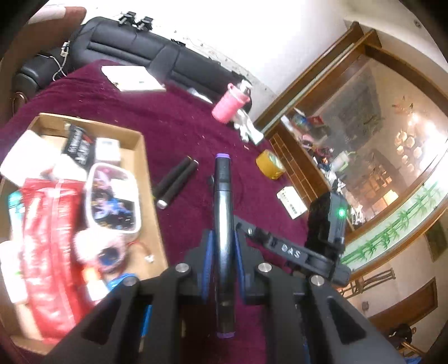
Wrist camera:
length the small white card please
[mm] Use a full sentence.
Based on the photo, the length of the small white card is estimated at 106 mm.

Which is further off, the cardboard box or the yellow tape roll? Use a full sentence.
For the cardboard box versus the yellow tape roll, the deeper object is the yellow tape roll.

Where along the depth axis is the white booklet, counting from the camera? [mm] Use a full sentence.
From the lens, the white booklet is about 407 mm away.

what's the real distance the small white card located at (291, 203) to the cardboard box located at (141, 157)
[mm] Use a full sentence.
Taking depth into account, the small white card and the cardboard box are 458 mm apart.

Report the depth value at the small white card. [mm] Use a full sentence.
From where the picture was taken, the small white card is about 525 mm away.

